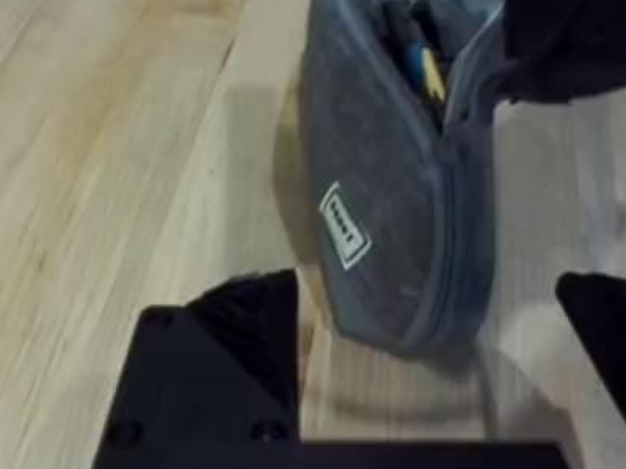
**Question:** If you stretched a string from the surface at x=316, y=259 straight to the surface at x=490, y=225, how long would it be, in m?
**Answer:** 0.091 metres

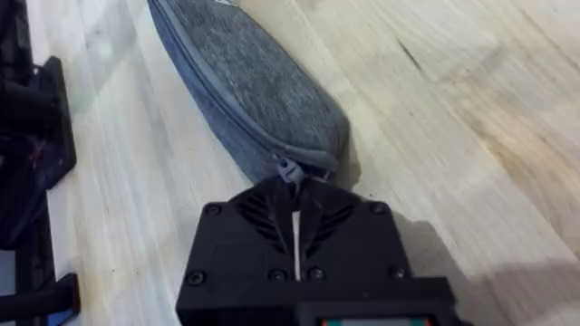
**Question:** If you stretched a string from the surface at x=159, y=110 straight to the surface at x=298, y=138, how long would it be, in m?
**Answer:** 0.211 metres

